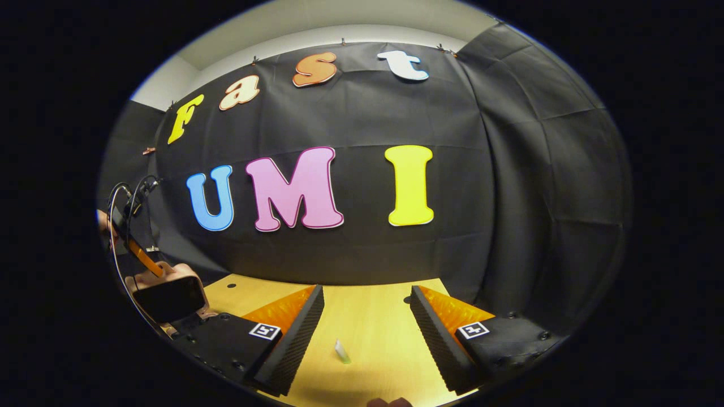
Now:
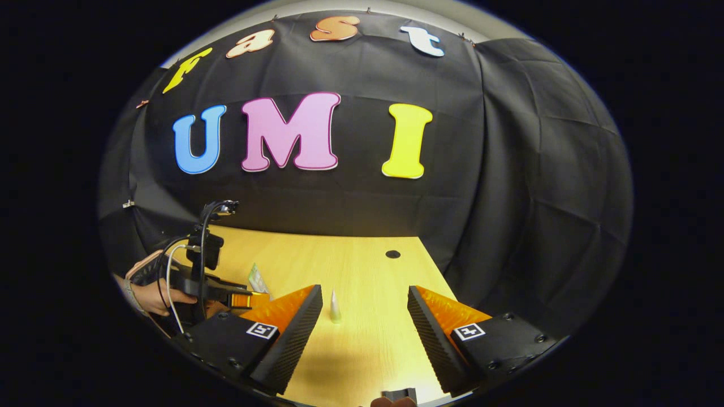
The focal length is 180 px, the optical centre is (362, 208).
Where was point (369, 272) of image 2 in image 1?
[385, 322]
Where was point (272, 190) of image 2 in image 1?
[287, 247]
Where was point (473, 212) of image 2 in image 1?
[495, 244]
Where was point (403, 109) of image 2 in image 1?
[400, 152]
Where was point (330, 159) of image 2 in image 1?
[336, 216]
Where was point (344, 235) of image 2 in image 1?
[363, 285]
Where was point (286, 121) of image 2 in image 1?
[288, 181]
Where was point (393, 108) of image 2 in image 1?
[389, 152]
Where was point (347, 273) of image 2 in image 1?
[363, 324]
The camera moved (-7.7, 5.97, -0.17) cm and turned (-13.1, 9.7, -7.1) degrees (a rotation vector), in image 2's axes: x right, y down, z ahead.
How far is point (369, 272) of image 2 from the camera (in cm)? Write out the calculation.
In image 1: (385, 322)
Lens distortion: too large to triangulate
Estimated depth ≈ 53.6 cm
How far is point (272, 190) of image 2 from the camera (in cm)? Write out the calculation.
In image 1: (287, 247)
Lens distortion: too large to triangulate
Estimated depth ≈ 61.1 cm
